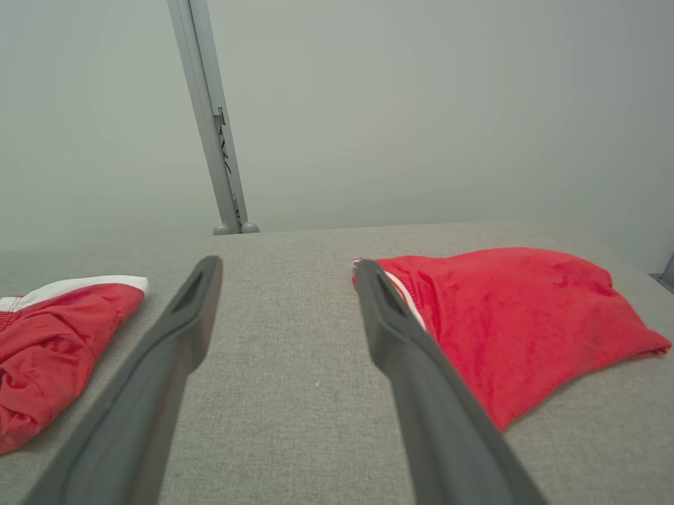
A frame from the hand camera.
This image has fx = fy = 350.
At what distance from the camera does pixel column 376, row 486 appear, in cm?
20.8
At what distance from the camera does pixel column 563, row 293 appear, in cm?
30.9
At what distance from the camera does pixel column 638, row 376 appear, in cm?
27.4
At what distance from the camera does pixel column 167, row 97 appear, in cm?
62.6
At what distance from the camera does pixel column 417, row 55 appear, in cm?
60.7
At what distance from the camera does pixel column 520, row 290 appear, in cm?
31.3
